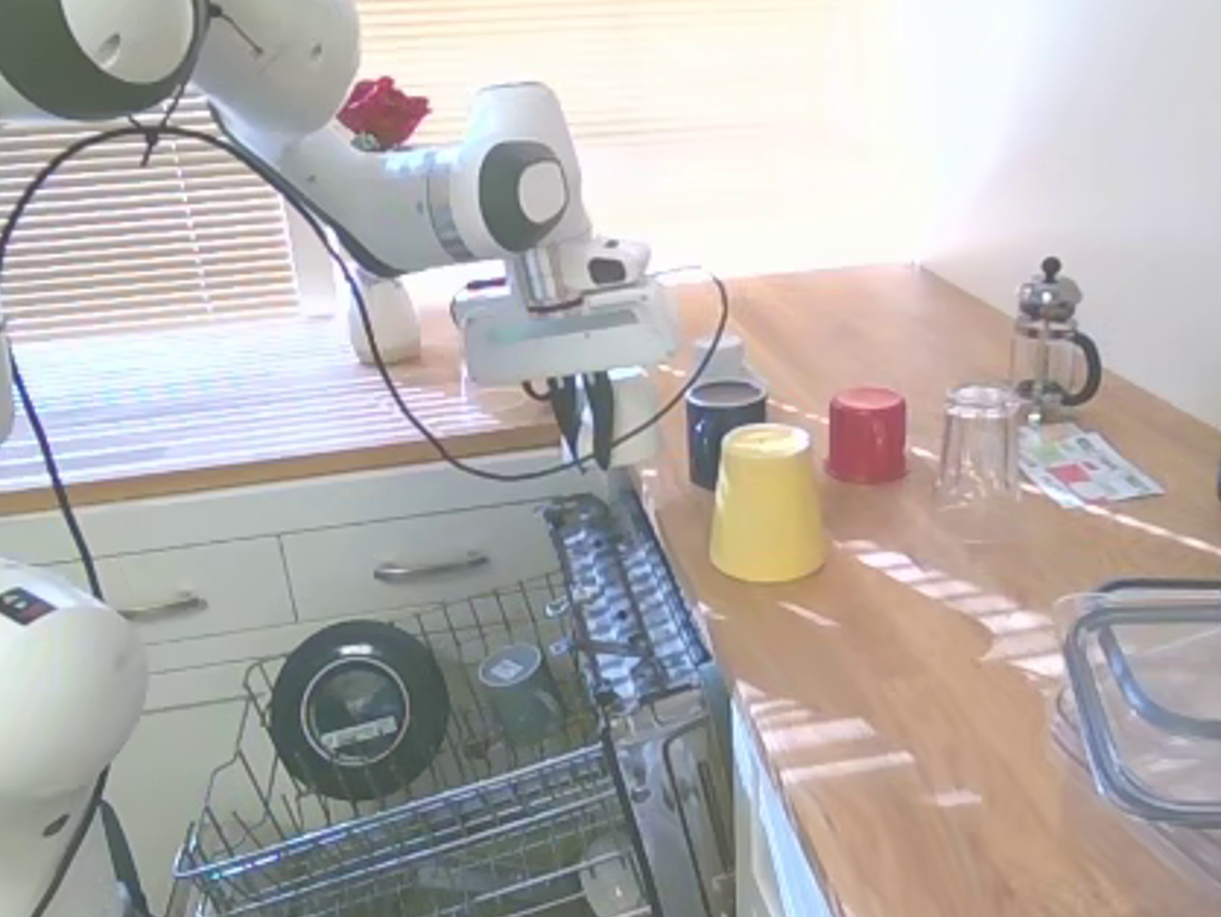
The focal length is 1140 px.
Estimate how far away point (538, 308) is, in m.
1.00
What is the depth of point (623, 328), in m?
1.00
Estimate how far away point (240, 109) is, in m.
0.69
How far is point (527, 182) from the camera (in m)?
0.88
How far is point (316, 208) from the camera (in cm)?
87.6
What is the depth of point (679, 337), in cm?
100.5
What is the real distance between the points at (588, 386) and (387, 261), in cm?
21.7
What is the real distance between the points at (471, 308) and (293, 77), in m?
0.37
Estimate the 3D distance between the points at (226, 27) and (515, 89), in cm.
32.2
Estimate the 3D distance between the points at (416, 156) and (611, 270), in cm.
18.5
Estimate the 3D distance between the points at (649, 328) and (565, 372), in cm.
9.5
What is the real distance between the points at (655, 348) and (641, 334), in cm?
1.8
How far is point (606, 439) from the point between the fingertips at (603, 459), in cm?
2.9
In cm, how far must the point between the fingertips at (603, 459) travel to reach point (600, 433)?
3.4
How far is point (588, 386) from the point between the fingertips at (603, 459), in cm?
7.9
